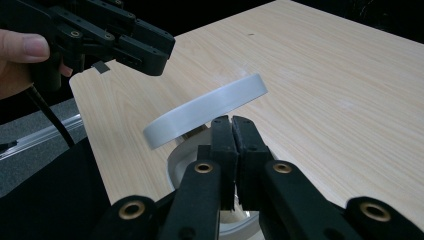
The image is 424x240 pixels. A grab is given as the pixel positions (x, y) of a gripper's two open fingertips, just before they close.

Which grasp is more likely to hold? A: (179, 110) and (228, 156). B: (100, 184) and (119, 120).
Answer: A

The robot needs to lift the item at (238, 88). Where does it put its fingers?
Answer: [[148, 114], [239, 156]]

